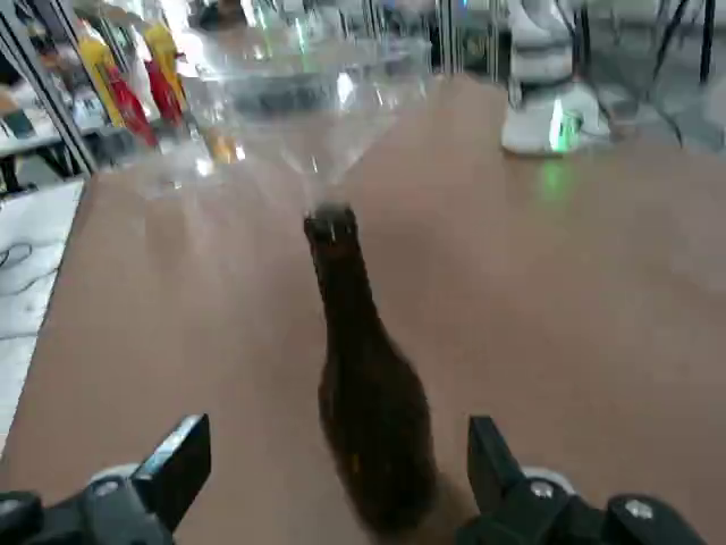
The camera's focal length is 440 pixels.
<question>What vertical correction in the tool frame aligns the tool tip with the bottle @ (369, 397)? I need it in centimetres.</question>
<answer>In gripper coordinates, the vertical correction needed to align with the bottle @ (369, 397) is 4.5cm down.</answer>
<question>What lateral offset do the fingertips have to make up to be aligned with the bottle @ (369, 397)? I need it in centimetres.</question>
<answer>The left-right offset of the bottle @ (369, 397) with respect to the end effector is 0.9cm right.</answer>
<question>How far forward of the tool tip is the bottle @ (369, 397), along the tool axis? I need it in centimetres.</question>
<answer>For the fingertips to be even with the bottle @ (369, 397), the arm must advance 13.1cm.</answer>
